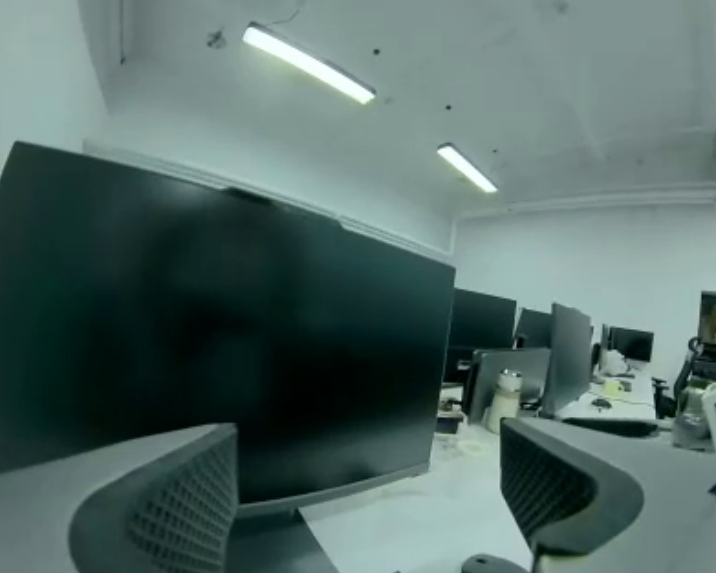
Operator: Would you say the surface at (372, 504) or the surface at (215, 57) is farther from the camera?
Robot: The surface at (215, 57)
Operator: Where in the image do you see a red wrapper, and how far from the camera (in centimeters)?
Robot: I'd need a view that shows the red wrapper, and this one doesn't.
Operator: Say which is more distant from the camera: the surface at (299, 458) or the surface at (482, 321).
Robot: The surface at (482, 321)
